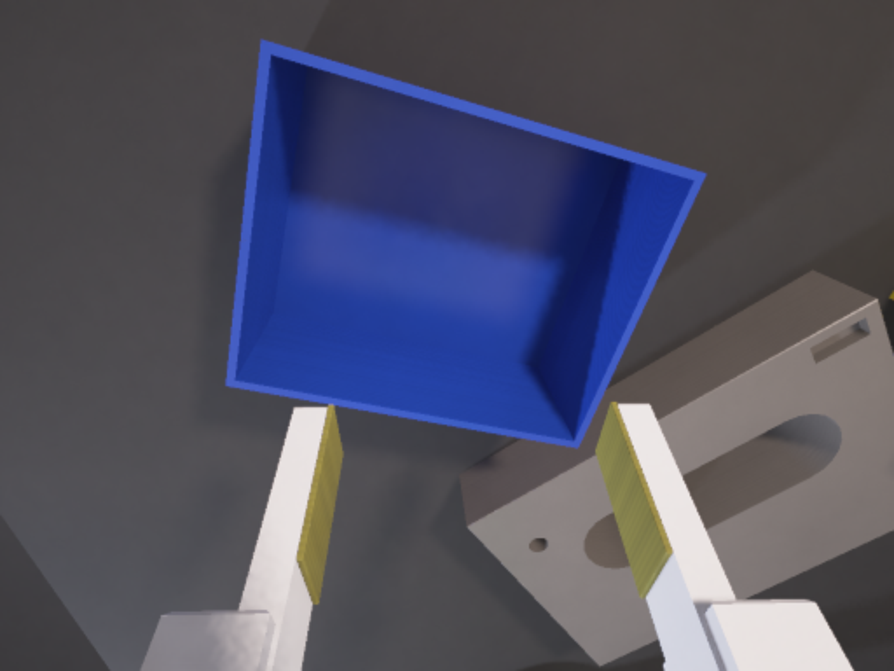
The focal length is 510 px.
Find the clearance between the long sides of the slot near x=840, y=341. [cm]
approximately 1 centimeter
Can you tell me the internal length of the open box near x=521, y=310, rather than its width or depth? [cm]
approximately 13 centimeters
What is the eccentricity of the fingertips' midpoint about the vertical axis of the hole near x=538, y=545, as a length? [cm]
approximately 13 centimeters
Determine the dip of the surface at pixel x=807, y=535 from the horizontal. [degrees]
approximately 0°
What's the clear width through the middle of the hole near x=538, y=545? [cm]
approximately 1 centimeter
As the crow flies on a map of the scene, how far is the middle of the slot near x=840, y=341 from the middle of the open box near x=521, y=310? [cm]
approximately 17 centimeters
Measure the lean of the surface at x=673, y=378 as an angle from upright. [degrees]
approximately 0°
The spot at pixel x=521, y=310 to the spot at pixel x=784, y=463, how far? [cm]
approximately 16 centimeters
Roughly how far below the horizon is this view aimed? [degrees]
approximately 64°
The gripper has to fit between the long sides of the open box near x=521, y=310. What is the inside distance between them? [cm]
approximately 10 centimeters
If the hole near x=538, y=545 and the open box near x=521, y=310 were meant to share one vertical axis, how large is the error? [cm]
approximately 16 centimeters
